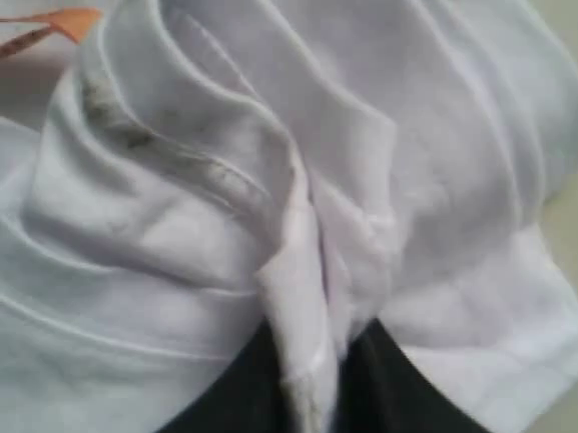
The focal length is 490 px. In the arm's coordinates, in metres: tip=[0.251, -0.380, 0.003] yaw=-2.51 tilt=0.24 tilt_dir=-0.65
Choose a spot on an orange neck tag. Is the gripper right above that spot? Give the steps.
Orange neck tag: at (60, 22)
Where the gripper would land: (325, 347)
Offset right in the image: about -0.074 m
Offset up in the image: about 0.083 m
Image right, in the arm's axes = (cos(yaw), sin(yaw)) = (cos(-2.51), sin(-2.51)) = (-0.807, -0.590)
Image up, in the arm's axes = (-sin(yaw), cos(yaw)) = (0.590, -0.807)
Move = offset right * image right + offset up * image up = -0.074 * (-0.807, -0.590) + 0.083 * (0.590, -0.807) = (0.109, -0.023) m
Target = tip + move = (0.251, -0.380) + (0.109, -0.023) = (0.360, -0.403) m
Length of the move = sqrt(0.109^2 + (-0.023)^2) = 0.111 m
Lined up (within 0.02 m)? 0.111 >= 0.02, so no
